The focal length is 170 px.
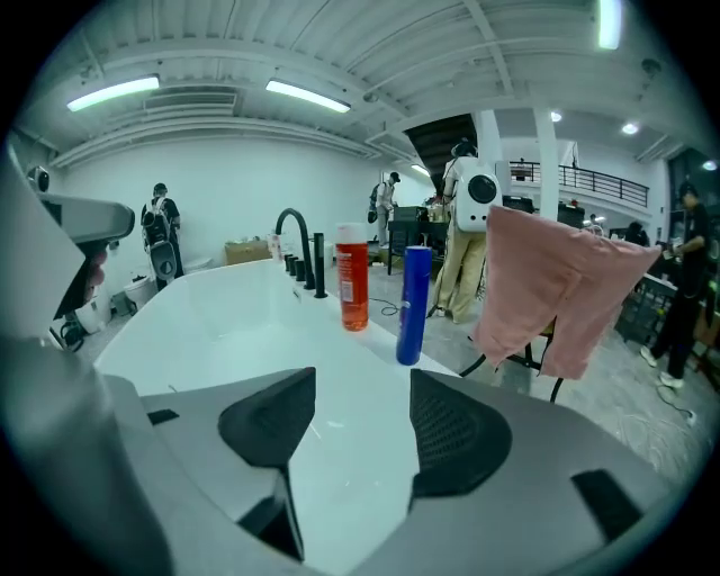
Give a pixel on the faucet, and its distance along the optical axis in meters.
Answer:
(306, 248), 0.565 meters

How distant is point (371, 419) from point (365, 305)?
23.9 cm

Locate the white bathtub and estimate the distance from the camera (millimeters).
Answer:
(226, 326), 965 millimeters

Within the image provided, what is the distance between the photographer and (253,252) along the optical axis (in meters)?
2.051

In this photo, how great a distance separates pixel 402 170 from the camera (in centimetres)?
448.6

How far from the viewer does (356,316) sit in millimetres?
340

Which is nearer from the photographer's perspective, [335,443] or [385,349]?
[385,349]

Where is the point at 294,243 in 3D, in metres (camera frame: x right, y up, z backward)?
(-1.405, 0.874, -3.309)

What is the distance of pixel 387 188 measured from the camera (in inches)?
127.49

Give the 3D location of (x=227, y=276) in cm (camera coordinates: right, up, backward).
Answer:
(-91.9, 6.7, -98.4)

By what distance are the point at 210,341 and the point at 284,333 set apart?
0.522 m

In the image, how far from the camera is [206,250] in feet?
7.327

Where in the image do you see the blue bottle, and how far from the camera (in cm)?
(413, 303), 22.1 cm

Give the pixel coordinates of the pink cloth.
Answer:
(561, 288)

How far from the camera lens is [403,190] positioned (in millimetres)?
4667

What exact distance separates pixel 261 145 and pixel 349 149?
1.881 m

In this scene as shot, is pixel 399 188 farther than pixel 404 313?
Yes

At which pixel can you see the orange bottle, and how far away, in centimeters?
(352, 277), 30.7 centimeters

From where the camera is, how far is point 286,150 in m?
2.573

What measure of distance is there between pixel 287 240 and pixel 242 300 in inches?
89.86

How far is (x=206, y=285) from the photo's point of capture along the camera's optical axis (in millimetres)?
881

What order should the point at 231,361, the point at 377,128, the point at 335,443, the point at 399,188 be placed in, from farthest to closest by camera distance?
the point at 399,188 → the point at 377,128 → the point at 231,361 → the point at 335,443
